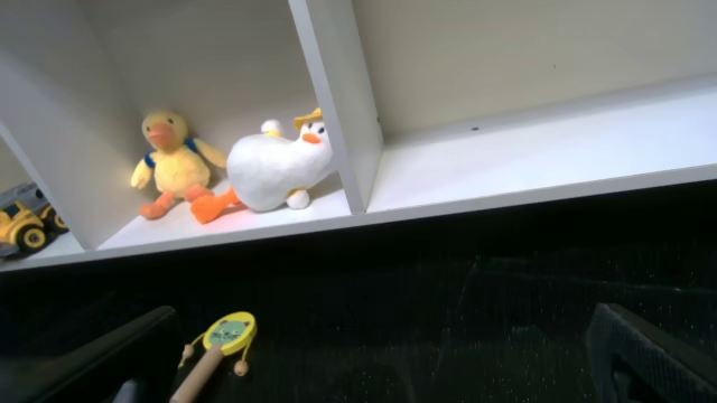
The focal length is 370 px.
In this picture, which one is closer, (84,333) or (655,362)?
(655,362)

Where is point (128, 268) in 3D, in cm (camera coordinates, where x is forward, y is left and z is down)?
(53.8, 33.7, 9.3)

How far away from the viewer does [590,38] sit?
403 millimetres

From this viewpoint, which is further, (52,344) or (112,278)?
(112,278)

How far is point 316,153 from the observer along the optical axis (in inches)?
13.40

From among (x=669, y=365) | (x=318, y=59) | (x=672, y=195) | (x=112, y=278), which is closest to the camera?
(x=669, y=365)

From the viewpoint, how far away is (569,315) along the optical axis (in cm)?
28.1

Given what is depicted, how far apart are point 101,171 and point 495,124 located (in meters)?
0.467

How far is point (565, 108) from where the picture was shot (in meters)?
0.418

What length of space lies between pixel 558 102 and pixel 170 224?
0.477 metres

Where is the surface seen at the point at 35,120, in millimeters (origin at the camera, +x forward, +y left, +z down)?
(365, 322, -85)

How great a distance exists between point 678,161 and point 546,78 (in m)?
0.196

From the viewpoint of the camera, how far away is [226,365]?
0.325 m

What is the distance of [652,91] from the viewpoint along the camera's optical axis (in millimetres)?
399

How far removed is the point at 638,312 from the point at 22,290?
788mm

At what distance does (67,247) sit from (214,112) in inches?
9.24

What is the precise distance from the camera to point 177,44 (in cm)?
43.8

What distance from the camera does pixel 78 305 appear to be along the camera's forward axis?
484 mm

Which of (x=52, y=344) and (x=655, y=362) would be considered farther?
(x=52, y=344)

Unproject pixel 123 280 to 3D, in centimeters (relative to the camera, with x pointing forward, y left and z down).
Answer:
(51.3, 32.7, 10.6)

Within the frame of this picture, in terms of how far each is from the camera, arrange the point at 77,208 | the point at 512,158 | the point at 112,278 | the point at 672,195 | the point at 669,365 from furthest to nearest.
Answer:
the point at 112,278 > the point at 77,208 > the point at 672,195 > the point at 512,158 > the point at 669,365

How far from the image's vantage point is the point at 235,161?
14.00 inches

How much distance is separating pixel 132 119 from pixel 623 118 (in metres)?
0.573
